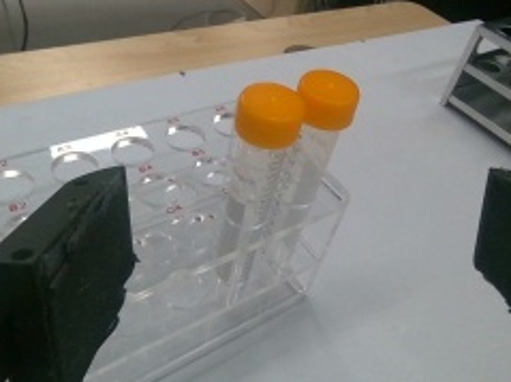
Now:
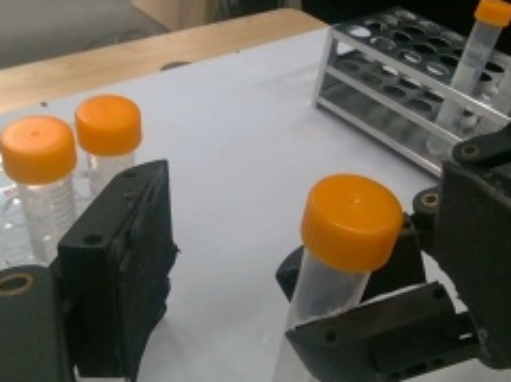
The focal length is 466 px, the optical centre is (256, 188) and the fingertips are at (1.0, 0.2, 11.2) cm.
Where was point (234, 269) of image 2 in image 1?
[372, 255]
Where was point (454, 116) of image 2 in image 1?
out of view
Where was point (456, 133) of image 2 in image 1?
out of view
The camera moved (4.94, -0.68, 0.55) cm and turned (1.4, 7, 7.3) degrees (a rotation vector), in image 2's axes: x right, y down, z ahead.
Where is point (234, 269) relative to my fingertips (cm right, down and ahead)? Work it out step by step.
In image 1: (372, 255)
Lens distortion: small
Without the rotation = (372, 255) rotated by (-1.4, -7, -7.3) degrees = (322, 254)
Disparity in x = 322 - 234 = 88 px
Pixels from centre = 322 - 256 = 66 px
Depth = (focal length * move right - pixels from centre * move ahead) / disparity = (466 * 4.94 - 66 * 0.55) / 88 = (2302.04 - 36.3) / 88 = 2265.74 / 88 = 25.7 cm
Right of the camera = (x - centre x) * depth / focal length = (234 - 256) * 25.7 / 466 = -1.2 cm
Down from the camera = (y - centre y) * depth / focal length = (269 - 188) * 25.7 / 466 = 4.5 cm
Offset = (right, down, depth) - fingertips = (-1.2, 4.5, 25.7) - (1.0, 0.2, 11.2) = (-2.2, 4.3, 14.5) cm
Between the fingers? no
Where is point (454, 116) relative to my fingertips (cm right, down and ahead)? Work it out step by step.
In image 1: out of view, so can't triangulate
Depth by eye: about 32.7 cm
Right of the camera = (x - centre x) * depth / focal length = (454 - 256) * 32.7 / 466 = 13.9 cm
Down from the camera = (y - centre y) * depth / focal length = (116 - 188) * 32.7 / 466 = -5.1 cm
Offset = (right, down, depth) - fingertips = (13.9, -5.1, 32.7) - (1.0, 0.2, 11.2) = (12.9, -5.3, 21.5) cm
Between the fingers? no
